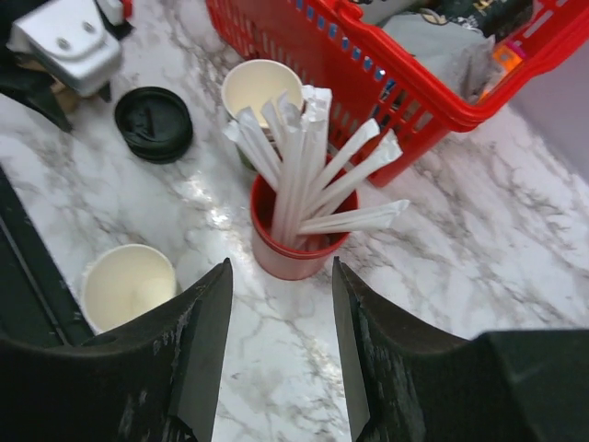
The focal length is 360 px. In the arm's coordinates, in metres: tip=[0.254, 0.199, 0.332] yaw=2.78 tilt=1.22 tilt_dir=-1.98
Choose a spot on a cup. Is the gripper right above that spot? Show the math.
Cup: at (130, 281)
Where the gripper would land: (260, 325)
Error right in the picture ≈ -0.153 m
Error up in the picture ≈ 0.047 m
Picture right, in the arm's axes = (cos(yaw), sin(yaw)) = (cos(2.78), sin(2.78)) = (-0.935, 0.354)
Picture up, in the arm's axes = (-sin(yaw), cos(yaw)) = (-0.354, -0.935)
Move = error right × picture right + error up × picture up = -0.153 × (-0.935, 0.354) + 0.047 × (-0.354, -0.935) = (0.126, -0.098) m
Target = tip + move = (0.254, 0.199) + (0.126, -0.098) = (0.380, 0.101) m
Length of the move = √(0.126² + (-0.098)²) = 0.160 m
Lined up (within 0.02 m)? 0.160 ≥ 0.02, so no
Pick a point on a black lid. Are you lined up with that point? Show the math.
Black lid: at (152, 117)
Where the gripper would land: (260, 325)
Error right in the picture ≈ -0.150 m
Error up in the picture ≈ 0.261 m
Picture right, in the arm's axes = (cos(yaw), sin(yaw)) = (cos(2.78), sin(2.78)) = (-0.935, 0.354)
Picture up, in the arm's axes = (-sin(yaw), cos(yaw)) = (-0.354, -0.935)
Move = error right × picture right + error up × picture up = -0.150 × (-0.935, 0.354) + 0.261 × (-0.354, -0.935) = (0.048, -0.297) m
Target = tip + move = (0.254, 0.199) + (0.048, -0.297) = (0.302, -0.098) m
Length of the move = √(0.048² + (-0.297)²) = 0.301 m
Lined up (within 0.02 m)? 0.301 ≥ 0.02, so no
